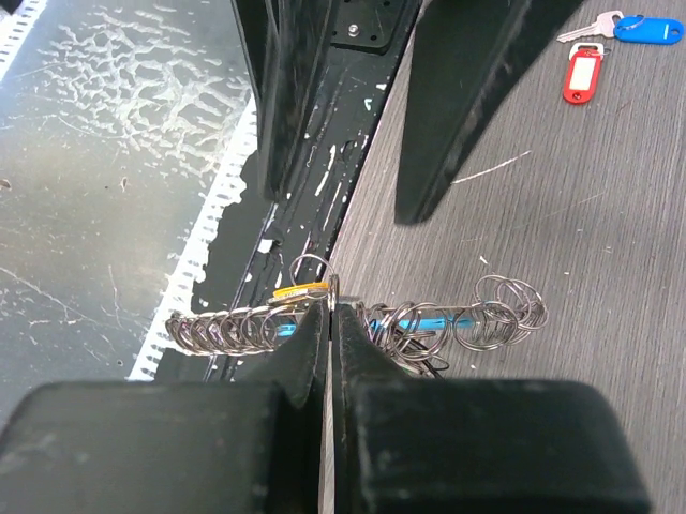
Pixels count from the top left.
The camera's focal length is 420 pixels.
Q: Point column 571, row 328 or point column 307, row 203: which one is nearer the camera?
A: point column 571, row 328
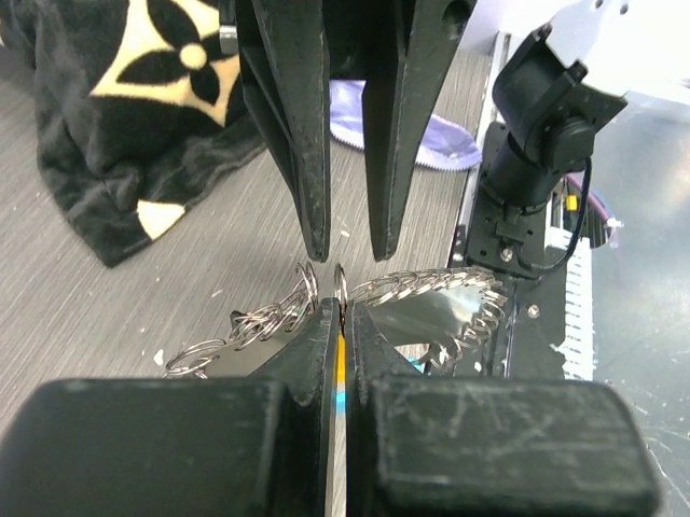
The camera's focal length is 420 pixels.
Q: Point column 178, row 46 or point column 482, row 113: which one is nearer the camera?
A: point column 178, row 46
